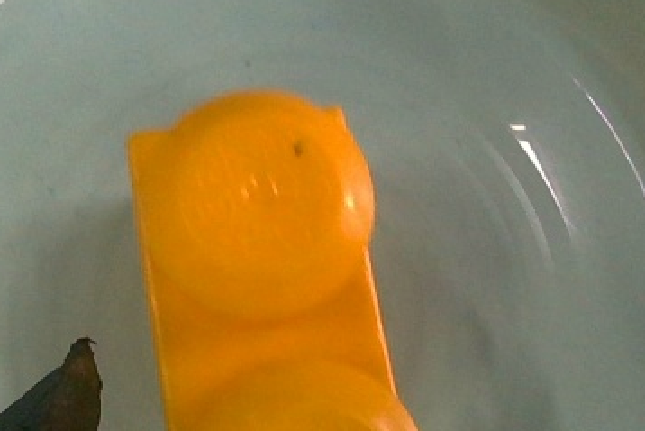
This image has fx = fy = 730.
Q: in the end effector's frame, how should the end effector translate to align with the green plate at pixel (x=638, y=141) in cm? right 5.2, then up 1.4
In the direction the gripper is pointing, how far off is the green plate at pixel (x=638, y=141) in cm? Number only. 5.5
